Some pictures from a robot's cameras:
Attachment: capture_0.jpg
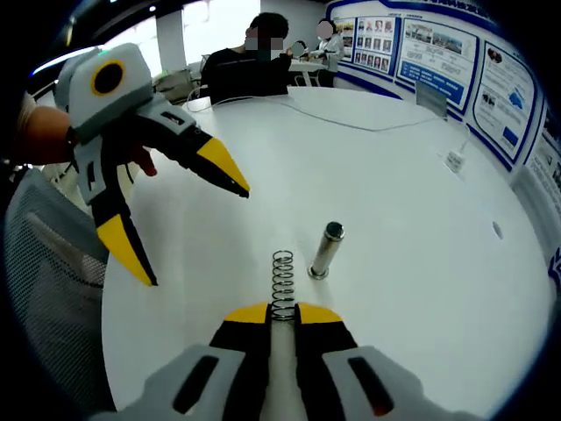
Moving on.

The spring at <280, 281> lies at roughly 0.14m from the camera.
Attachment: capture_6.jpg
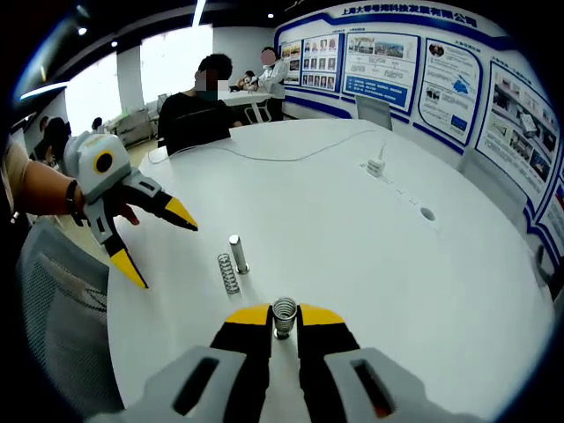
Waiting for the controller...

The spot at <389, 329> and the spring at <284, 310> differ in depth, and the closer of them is the spring at <284, 310>.
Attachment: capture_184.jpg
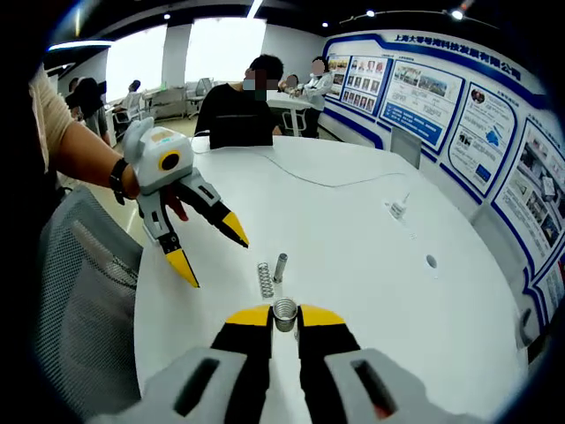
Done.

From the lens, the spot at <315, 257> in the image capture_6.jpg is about 0.24m away.
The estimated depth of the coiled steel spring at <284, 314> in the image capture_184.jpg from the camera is 0.12m.
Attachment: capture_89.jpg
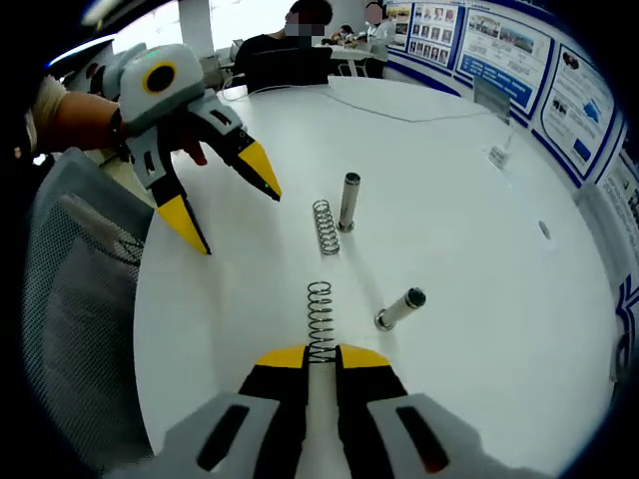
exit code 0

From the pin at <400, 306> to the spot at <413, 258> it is 0.08m.
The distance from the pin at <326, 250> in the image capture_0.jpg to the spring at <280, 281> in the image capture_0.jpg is 0.05m.
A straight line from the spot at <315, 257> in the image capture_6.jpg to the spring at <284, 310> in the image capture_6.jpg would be 0.13m long.
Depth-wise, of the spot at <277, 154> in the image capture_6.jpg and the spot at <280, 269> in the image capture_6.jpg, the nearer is the spot at <280, 269> in the image capture_6.jpg.
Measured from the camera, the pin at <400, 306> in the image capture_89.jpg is 0.11m away.
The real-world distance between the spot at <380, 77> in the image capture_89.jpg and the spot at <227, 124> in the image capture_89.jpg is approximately 2.65m.
